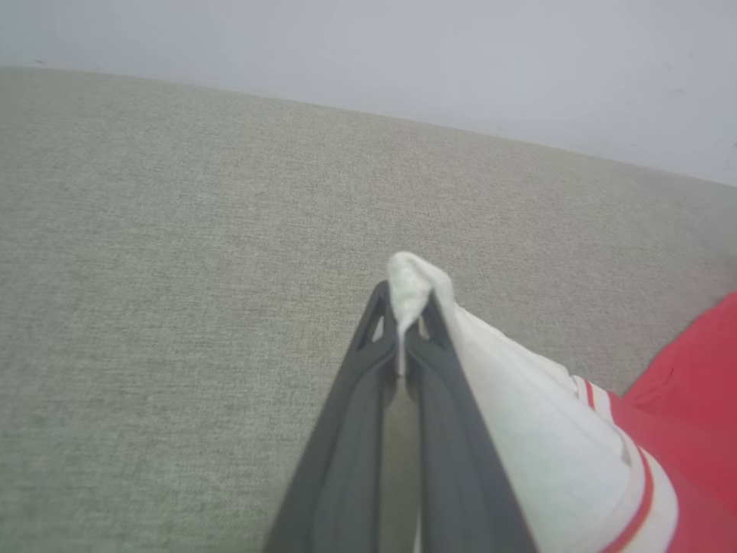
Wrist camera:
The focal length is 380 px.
depth of the spot at pixel [77, 512]
Answer: 13.1 centimeters
Which is nearer in depth, the spot at pixel [315, 74] or the spot at pixel [725, 324]?
Answer: the spot at pixel [725, 324]
For the log: distance between the spot at pixel [487, 250] and the spot at pixel [540, 92]?
Answer: 43.2 centimeters
Does the camera see the spot at pixel [540, 92] from a shorter distance than the spot at pixel [552, 237]?
Answer: no
